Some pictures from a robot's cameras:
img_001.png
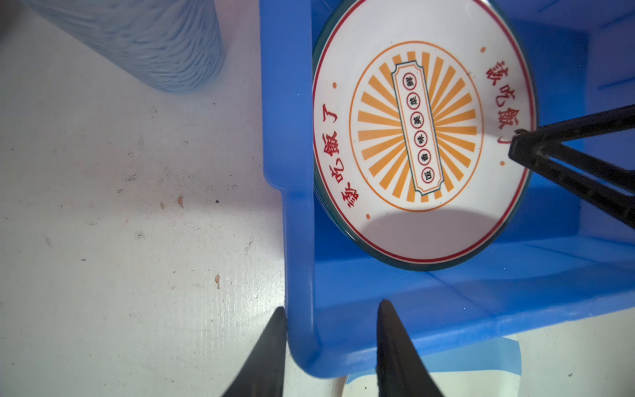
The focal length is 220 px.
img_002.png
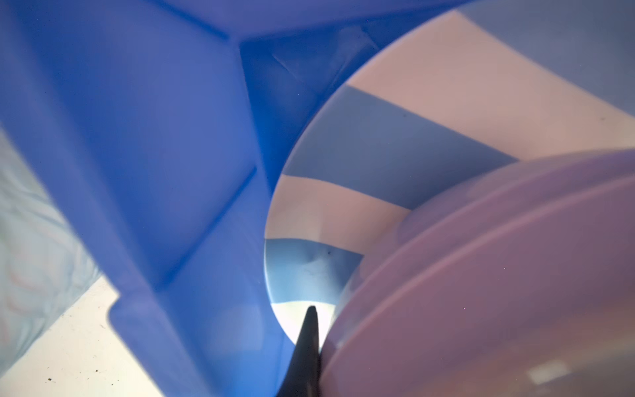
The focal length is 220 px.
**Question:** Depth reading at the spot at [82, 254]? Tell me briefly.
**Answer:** The depth is 7 inches.

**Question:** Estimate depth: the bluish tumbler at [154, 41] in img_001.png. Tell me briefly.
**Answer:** About 4 inches.

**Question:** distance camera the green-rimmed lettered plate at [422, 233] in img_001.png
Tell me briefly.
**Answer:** Roughly 7 inches from the viewpoint.

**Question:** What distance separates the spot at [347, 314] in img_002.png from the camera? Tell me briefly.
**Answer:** 3 inches, roughly.

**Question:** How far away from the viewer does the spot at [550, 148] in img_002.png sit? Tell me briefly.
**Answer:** The depth is 4 inches.

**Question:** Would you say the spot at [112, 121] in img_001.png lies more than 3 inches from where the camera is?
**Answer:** yes

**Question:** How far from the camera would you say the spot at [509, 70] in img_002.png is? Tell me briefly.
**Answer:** 3 inches, roughly.

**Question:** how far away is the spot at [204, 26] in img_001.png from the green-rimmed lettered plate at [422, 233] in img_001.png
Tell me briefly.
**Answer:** Close to 8 inches.

